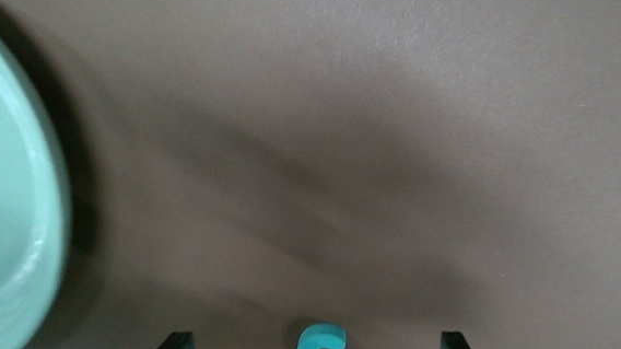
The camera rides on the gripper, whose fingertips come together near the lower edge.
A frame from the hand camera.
Along the hand's up/down axis, how far is the green plate @ (28,175) from the gripper's pointing line?

63 millimetres up

how far in front of the tool tip is the green plate @ (28,175), along the approach

17 millimetres

How far is the green plate @ (28,175) laterally from where the fingertips are?

122 millimetres to the left

